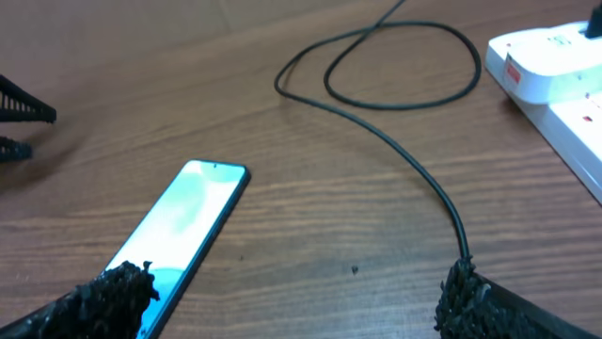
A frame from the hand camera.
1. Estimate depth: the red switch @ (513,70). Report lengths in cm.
22.3 centimeters.
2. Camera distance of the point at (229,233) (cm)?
24.2 centimeters.
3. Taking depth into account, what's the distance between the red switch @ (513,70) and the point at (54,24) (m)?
0.713 meters.
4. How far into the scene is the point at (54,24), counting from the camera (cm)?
55.1 centimeters.
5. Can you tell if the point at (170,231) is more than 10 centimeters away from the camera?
Yes.
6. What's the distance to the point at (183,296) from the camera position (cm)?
21.5 centimeters.
